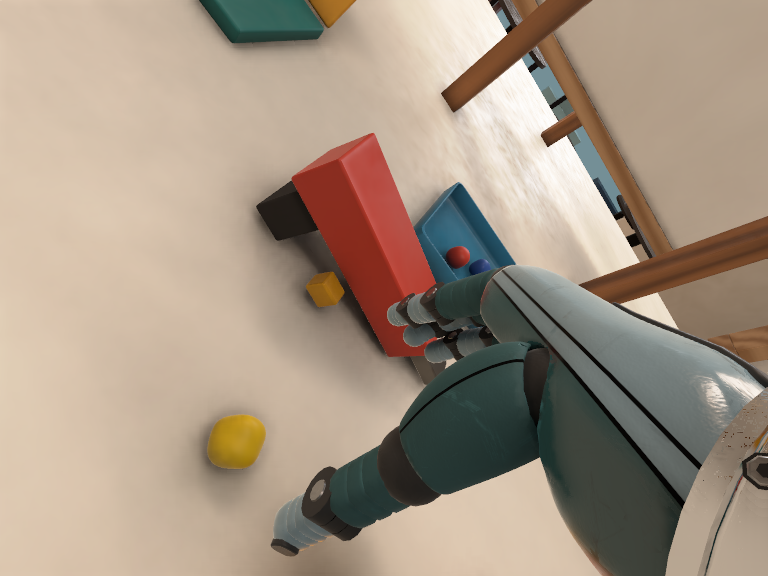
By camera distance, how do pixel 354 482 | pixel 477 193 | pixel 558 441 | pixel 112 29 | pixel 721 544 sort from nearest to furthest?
1. pixel 721 544
2. pixel 558 441
3. pixel 354 482
4. pixel 112 29
5. pixel 477 193

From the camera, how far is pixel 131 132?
9.10 inches

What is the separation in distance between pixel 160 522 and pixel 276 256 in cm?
16.8

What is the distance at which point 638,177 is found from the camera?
34.31 inches

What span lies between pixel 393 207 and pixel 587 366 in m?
0.212

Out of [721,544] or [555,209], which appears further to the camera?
[555,209]

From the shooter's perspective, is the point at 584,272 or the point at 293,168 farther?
the point at 584,272

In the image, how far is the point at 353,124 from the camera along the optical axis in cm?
41.5

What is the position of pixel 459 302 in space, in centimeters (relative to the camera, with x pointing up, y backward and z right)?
(-0.5, -13.5, 2.8)

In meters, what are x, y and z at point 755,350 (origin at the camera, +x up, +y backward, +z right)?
(-0.119, -0.705, 0.706)

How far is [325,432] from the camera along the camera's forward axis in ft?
0.815

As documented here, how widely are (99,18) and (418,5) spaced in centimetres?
69.6

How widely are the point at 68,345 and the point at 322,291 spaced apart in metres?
0.136

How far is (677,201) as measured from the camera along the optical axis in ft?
2.839

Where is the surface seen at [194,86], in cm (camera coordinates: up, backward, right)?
(15.2, -27.9, -14.2)

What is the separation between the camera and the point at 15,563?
0.138 m

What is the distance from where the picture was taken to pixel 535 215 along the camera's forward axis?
0.785m

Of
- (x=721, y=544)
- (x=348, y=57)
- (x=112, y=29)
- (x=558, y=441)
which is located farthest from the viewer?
(x=348, y=57)

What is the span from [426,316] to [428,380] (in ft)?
0.611

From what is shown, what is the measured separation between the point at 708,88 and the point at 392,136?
0.727 metres

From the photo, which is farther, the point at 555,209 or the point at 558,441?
the point at 555,209

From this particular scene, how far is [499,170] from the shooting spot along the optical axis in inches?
28.57

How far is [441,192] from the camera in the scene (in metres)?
0.508
